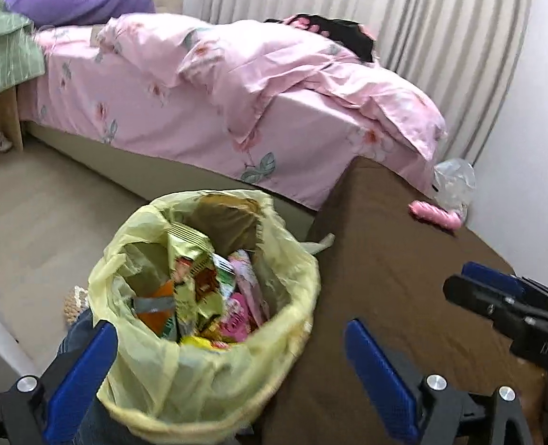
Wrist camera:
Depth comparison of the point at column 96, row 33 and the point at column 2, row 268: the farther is the point at column 96, row 33.
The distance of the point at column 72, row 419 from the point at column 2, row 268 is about 104.1 centimeters.
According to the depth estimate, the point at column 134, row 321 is 21.1 centimeters from the camera.
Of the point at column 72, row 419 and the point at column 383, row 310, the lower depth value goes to the point at column 72, row 419.
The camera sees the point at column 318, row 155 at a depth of 68.8 centimeters.
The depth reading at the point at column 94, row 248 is 85.5 centimeters.
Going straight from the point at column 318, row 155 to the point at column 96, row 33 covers 97.4 centimeters.
